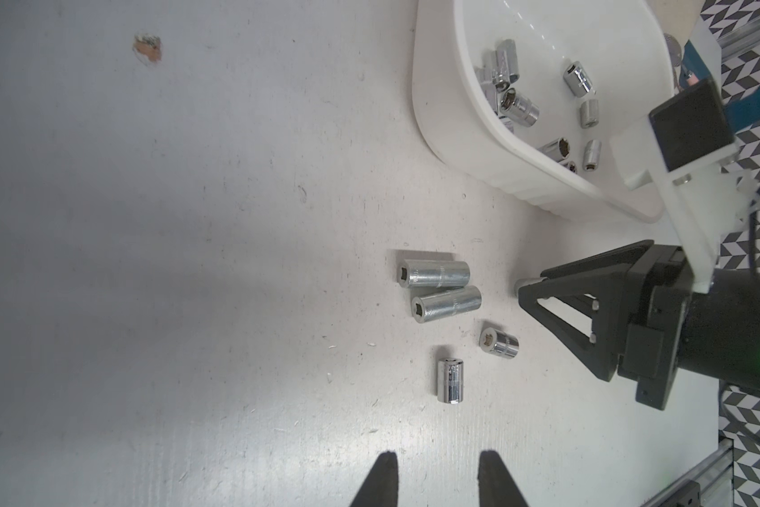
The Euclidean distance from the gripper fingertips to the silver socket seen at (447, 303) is 11.2 centimetres.
